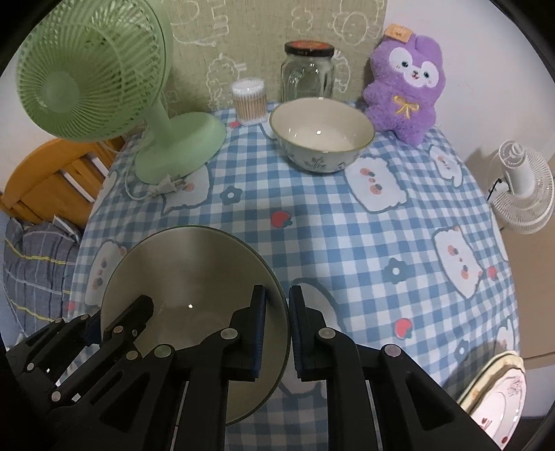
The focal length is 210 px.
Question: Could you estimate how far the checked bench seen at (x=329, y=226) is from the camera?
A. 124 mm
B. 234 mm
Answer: B. 234 mm

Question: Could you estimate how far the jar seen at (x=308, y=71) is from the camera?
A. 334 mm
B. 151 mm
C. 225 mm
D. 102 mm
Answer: C. 225 mm

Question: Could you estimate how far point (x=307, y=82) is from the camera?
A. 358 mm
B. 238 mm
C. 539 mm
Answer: B. 238 mm

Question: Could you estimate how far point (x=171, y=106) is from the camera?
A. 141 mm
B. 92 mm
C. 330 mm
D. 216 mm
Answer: C. 330 mm

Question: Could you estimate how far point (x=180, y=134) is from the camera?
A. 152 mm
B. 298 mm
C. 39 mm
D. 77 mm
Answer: B. 298 mm

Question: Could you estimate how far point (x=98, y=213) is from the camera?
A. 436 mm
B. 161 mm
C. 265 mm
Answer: C. 265 mm

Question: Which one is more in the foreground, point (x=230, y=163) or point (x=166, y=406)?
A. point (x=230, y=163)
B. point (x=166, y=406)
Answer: B. point (x=166, y=406)

